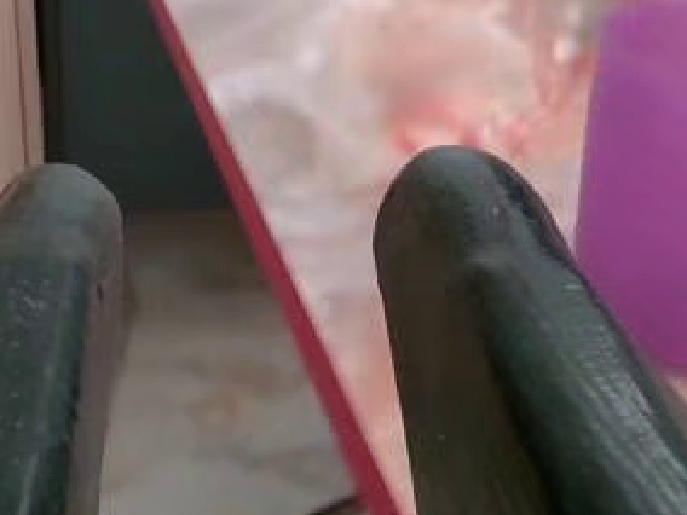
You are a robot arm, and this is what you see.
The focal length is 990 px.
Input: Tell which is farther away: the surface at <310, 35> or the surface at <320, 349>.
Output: the surface at <310, 35>
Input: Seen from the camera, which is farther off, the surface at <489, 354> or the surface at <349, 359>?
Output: the surface at <349, 359>
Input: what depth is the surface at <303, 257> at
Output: 300 millimetres
